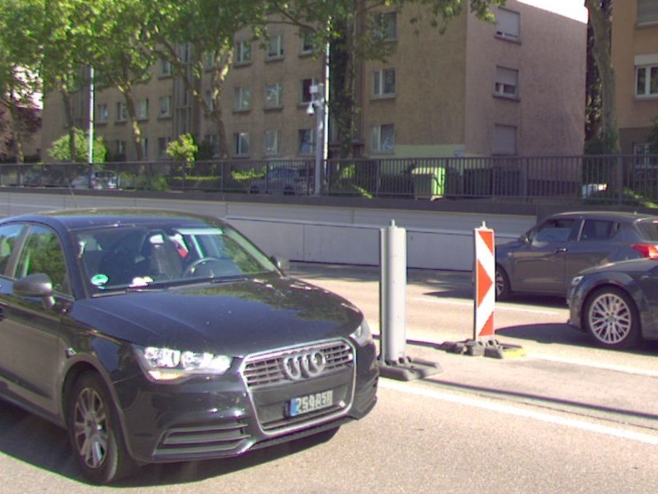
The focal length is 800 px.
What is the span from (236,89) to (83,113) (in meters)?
21.4

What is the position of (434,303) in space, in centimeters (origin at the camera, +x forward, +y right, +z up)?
(1328, 177, -91)

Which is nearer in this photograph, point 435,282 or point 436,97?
point 435,282

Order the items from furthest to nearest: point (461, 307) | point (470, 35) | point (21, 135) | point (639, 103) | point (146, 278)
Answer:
point (21, 135)
point (470, 35)
point (639, 103)
point (461, 307)
point (146, 278)

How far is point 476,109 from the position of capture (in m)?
36.4

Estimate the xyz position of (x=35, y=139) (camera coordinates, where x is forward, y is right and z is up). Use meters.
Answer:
(83.55, -27.68, 10.28)

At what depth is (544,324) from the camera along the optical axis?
10439 millimetres

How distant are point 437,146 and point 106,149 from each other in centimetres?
3496

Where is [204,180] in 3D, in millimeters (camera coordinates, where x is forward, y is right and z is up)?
(50078, -7190, 3935)

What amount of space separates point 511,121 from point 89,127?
39695 mm

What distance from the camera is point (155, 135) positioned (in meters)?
58.8

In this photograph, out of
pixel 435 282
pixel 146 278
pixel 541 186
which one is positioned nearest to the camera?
pixel 146 278

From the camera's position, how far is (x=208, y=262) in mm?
6515

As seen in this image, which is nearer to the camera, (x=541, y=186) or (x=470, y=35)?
(x=470, y=35)

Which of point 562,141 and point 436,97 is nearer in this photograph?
point 436,97

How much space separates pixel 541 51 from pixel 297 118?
1436cm

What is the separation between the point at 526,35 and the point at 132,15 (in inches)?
719

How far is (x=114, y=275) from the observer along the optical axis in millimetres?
6902

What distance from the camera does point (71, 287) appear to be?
5.55 metres

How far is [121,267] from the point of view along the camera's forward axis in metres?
6.97

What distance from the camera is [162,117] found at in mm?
59370

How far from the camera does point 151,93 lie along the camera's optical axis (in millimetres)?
59334

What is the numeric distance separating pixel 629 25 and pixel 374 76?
14.9 meters
